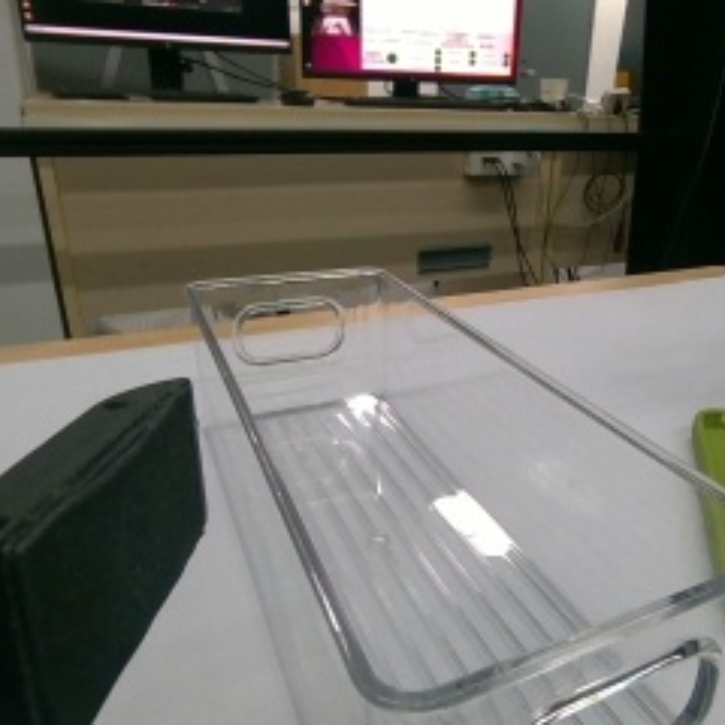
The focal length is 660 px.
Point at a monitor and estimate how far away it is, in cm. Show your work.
Location: (409, 43)
Opposite edges: (303, 48), (518, 48)
Size in pixels = 518 - 303 = 215 px
Real size ~ 59.3 cm
Depth = focal length * real size / size in pixels = 660 * 59.3 / 215 = 182.0 cm
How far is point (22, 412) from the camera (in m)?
0.344
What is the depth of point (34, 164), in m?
1.210
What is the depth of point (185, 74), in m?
1.902
